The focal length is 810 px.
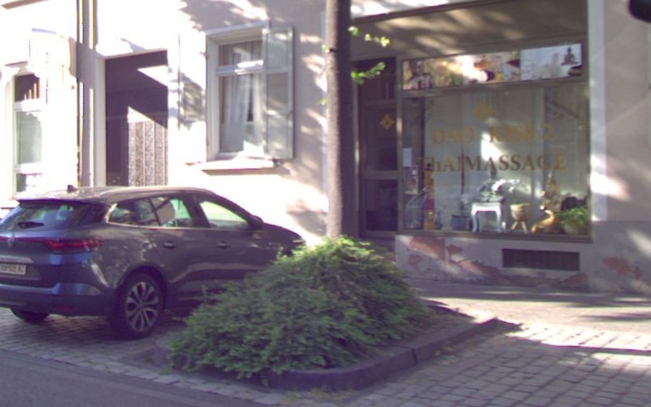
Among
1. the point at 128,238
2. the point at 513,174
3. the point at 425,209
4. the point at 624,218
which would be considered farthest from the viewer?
the point at 425,209

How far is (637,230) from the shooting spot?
11.4 metres

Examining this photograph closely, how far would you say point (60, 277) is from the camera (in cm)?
716

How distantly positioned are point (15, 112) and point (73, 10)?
2878 mm

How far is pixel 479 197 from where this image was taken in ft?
43.7

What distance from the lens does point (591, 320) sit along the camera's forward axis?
33.0 ft

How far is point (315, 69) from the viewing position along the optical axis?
44.7ft

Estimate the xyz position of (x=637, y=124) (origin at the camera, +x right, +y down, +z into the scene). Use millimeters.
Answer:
(3890, -1006, 11403)

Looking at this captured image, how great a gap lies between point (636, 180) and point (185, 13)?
8.01 m

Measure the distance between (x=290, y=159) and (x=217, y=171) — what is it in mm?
1640

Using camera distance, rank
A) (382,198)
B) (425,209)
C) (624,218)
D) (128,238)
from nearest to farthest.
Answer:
(128,238) < (624,218) < (425,209) < (382,198)

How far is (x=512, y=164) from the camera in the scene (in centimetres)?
1297

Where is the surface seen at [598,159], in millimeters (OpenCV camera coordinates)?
(3488, -576, 11638)

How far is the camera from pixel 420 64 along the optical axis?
12.8 metres

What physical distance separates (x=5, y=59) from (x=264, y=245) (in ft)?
34.8

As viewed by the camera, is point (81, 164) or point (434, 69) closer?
point (434, 69)

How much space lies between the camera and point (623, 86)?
37.6ft

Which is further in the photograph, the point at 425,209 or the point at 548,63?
the point at 425,209

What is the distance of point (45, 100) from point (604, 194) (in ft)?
36.3

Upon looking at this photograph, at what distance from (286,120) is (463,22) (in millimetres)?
3215

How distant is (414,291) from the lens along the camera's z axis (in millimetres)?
8215

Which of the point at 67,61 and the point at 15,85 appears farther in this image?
the point at 15,85

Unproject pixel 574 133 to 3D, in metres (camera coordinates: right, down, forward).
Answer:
(3.48, -1.00, 12.65)
